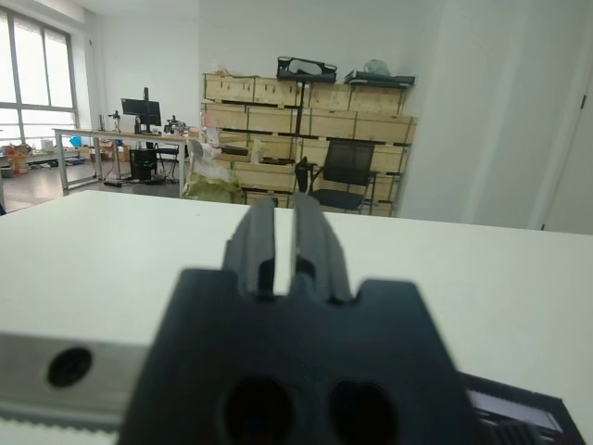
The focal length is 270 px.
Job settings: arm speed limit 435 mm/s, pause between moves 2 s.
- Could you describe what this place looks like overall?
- It is a bright indoor workspace with white walls and a large white table surface in front of the camera. Light wooden boxes are stacked against the back wall near a dark chair. On the left, a desk with a screen and other equipment stands near a big window.
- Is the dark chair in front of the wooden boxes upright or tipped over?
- The chair is standing upright.
- Could you work out the distance between the office chair at (337, 176) and the spot at pixel (118, 127)? Round it. Write numbers in words.
- Two hundred forty-one centimetres.
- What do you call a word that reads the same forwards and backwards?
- A palindrome
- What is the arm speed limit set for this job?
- The arm speed limit is 435 mm/s.
- Range to the spot at pixel (232, 58)? Round it. Write numbers in words.
- Two hundred seventy-five centimetres.
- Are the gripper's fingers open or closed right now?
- Slightly open
